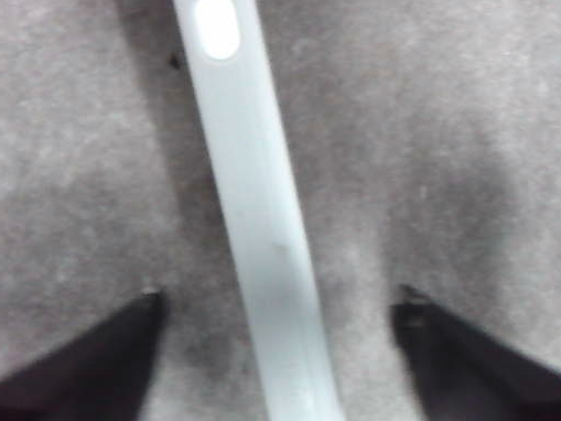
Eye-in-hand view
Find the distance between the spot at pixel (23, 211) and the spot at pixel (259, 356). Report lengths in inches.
3.0
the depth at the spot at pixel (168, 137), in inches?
5.5
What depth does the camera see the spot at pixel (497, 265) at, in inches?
5.6
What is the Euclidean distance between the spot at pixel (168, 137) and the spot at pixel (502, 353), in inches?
3.9
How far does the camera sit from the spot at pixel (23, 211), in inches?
5.5
